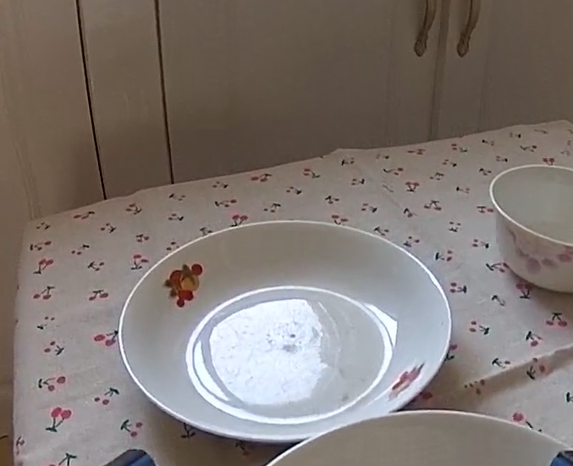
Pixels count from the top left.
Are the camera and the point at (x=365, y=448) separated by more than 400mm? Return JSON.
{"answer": false}
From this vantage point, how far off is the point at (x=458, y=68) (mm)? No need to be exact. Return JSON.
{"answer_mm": 855}
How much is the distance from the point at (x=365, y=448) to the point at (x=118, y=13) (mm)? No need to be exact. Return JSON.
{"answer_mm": 571}
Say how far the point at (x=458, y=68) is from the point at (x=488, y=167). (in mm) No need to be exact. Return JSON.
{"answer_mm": 353}
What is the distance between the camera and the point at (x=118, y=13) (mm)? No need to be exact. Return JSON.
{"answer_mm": 660}
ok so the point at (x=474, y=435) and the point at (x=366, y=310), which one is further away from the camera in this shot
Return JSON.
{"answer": "point at (x=366, y=310)"}
